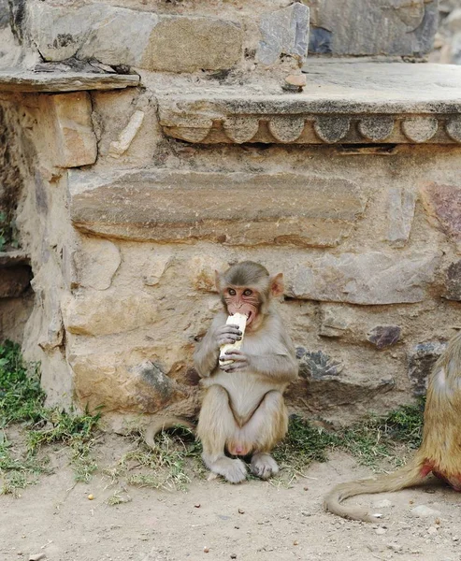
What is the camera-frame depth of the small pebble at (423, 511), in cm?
444.5
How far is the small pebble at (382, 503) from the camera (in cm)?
454.3
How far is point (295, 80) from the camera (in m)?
5.02
